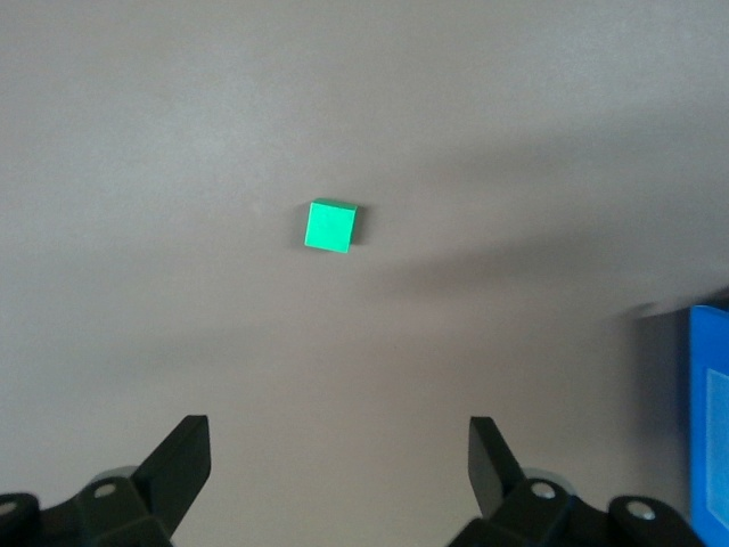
[request] Give me the direct distance from the spot at (178,282) to the spot at (507,129).
A. 18.2 cm
B. 53.2 cm
C. 91.0 cm
D. 31.2 cm
[reply] D
[request] Give me the direct distance from the spot at (541,495) to the spot at (50,402).
A. 169.2 cm
B. 49.8 cm
C. 74.9 cm
D. 112.6 cm
[reply] B
[request] Give me the direct distance from the spot at (182,373) to the spot at (480,531).
A. 39.6 cm
B. 69.3 cm
[reply] A
[request] Depth estimate for the spot at (480,531), please.
A. 17.6 cm
B. 4.0 cm
C. 36.9 cm
D. 8.4 cm
[reply] D
[request] Say how much deeper the spot at (507,129) sits than the spot at (541,495).
A. 68.6 cm
B. 41.2 cm
C. 24.8 cm
D. 14.9 cm
[reply] C
[request] What's nearer the camera in this picture, the spot at (182,373) or the spot at (562,515)?
A. the spot at (182,373)
B. the spot at (562,515)
[reply] B
[request] What's the camera depth reading for the spot at (178,282)?
A. 23.0 cm
B. 39.8 cm
[reply] B
